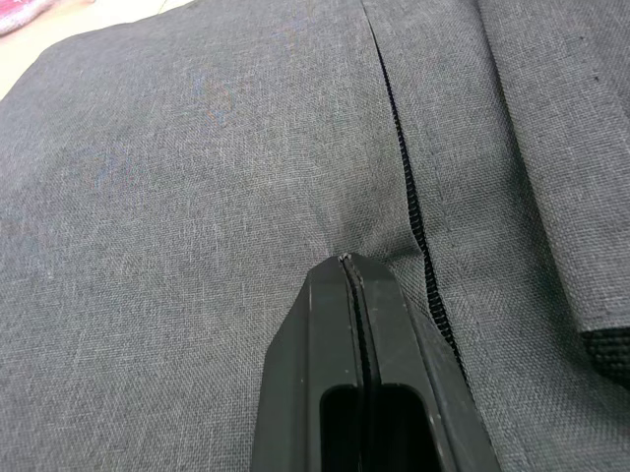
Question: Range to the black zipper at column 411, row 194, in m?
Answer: 0.098

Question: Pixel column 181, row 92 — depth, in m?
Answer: 0.138

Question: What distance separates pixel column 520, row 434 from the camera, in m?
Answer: 0.070

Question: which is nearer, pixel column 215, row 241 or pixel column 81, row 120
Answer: pixel column 215, row 241

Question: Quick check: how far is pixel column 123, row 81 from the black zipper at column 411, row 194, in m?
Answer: 0.128

